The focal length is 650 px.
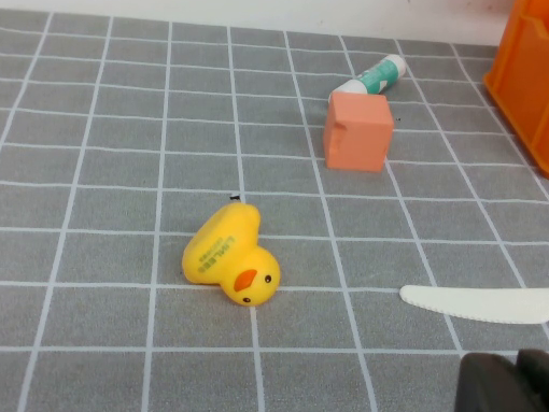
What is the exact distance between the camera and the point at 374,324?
330 mm

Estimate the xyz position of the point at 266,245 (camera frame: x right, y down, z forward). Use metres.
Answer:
(-0.005, 0.023, 0.368)

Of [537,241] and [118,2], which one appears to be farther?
[118,2]

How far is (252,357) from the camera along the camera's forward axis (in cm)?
30.4

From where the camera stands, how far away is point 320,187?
41.9 cm

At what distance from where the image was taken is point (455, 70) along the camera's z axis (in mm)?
582

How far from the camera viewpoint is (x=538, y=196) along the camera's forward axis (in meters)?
0.44

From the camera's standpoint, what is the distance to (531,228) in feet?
1.34

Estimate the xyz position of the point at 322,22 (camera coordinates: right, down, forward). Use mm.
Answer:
(44, -169, 612)

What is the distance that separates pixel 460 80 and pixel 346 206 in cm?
22.4

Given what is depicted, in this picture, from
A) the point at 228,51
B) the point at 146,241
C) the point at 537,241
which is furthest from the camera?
the point at 228,51

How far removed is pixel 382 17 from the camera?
0.61 meters

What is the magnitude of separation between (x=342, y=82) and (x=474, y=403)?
46.2cm

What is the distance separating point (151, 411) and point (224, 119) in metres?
0.25

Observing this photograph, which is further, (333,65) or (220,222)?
(333,65)

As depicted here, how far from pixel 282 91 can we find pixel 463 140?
14.2cm

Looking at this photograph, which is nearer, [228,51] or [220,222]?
[220,222]

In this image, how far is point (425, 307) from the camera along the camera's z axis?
1.128 ft

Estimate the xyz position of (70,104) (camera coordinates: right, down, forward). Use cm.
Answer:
(-14.6, -7.2, 46.6)

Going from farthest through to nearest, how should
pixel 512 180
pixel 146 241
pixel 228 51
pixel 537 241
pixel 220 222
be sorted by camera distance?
pixel 228 51 > pixel 512 180 > pixel 537 241 > pixel 146 241 > pixel 220 222

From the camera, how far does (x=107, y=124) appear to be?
1.482 ft

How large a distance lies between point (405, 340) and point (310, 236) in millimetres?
87

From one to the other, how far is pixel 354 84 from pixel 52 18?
275 mm
